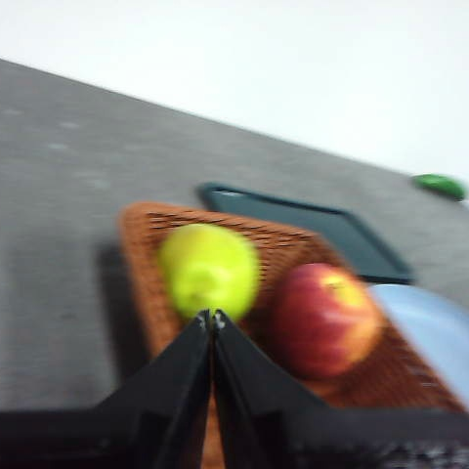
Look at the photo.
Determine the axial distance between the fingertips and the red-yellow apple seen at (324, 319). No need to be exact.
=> Roughly 0.13 meters.
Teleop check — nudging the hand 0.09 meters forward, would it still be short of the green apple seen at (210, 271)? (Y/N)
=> Y.
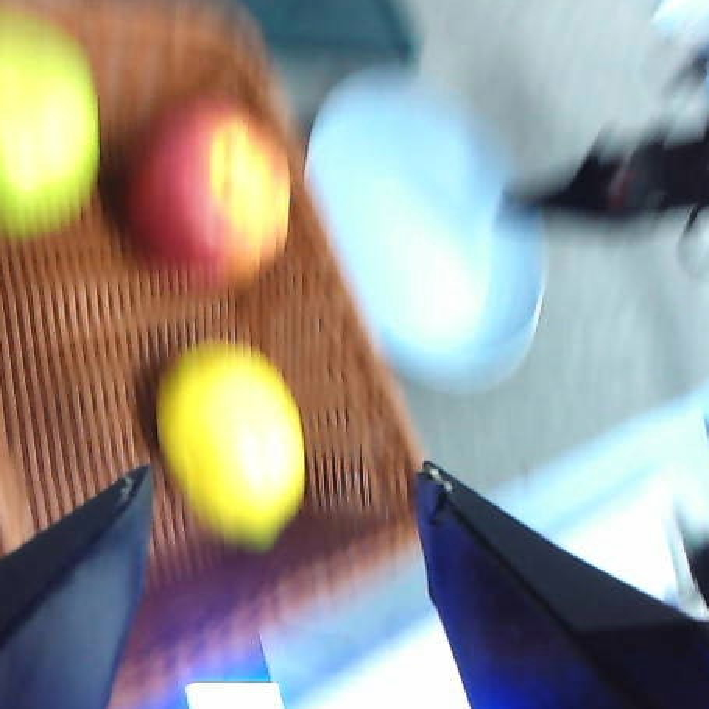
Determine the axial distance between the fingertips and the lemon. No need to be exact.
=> Roughly 0.14 meters.
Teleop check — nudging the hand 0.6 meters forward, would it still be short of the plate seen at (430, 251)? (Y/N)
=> N.
